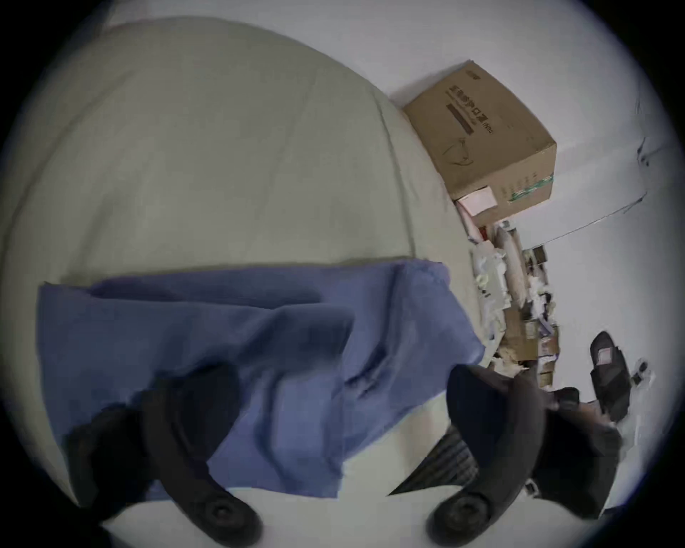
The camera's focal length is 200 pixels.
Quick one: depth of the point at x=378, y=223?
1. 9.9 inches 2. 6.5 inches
1
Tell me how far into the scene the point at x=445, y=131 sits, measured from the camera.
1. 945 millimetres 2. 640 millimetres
2
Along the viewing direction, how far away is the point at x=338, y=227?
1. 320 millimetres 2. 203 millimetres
2
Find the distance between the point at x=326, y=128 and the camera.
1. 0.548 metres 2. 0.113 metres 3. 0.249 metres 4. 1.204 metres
3
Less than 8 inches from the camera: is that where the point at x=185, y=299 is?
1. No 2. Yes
2
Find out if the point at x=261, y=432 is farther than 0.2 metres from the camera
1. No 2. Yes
1
